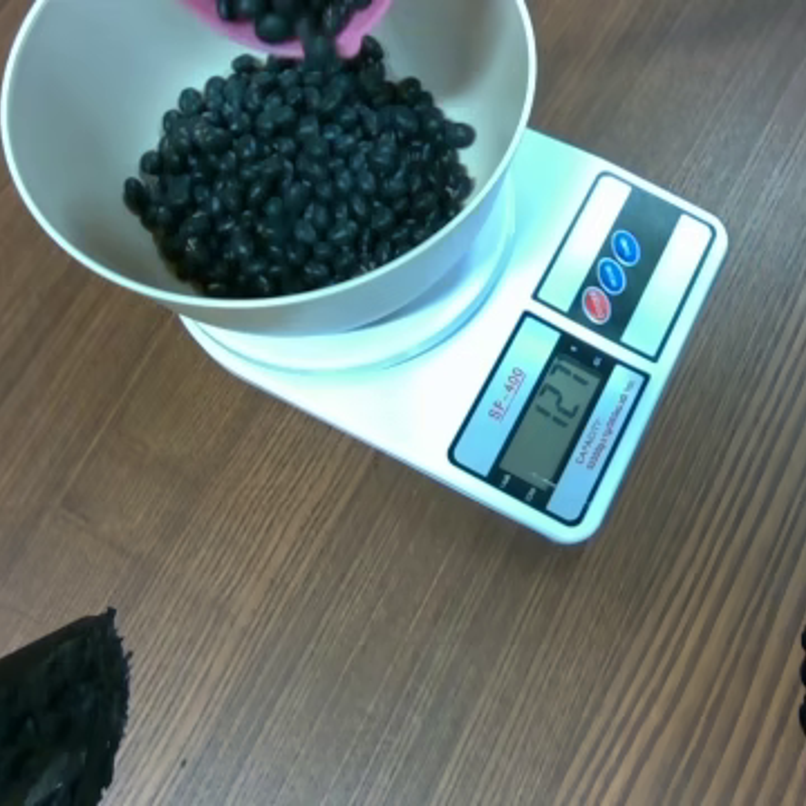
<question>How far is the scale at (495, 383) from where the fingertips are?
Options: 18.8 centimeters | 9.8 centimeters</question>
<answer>18.8 centimeters</answer>
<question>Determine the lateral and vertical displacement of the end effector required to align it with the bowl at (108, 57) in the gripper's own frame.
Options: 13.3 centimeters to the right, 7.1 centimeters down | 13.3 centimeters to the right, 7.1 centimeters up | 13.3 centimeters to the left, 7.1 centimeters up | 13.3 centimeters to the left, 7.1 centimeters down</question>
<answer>13.3 centimeters to the left, 7.1 centimeters up</answer>
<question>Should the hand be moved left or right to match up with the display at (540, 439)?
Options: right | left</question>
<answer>right</answer>
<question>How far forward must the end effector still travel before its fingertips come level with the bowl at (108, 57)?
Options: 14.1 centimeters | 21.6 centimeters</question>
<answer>21.6 centimeters</answer>
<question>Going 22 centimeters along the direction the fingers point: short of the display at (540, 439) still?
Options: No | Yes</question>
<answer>No</answer>
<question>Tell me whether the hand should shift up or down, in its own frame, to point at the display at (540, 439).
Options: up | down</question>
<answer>down</answer>
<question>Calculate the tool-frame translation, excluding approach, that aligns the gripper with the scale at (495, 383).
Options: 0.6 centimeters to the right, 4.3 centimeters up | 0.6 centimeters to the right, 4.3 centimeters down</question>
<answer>0.6 centimeters to the right, 4.3 centimeters down</answer>
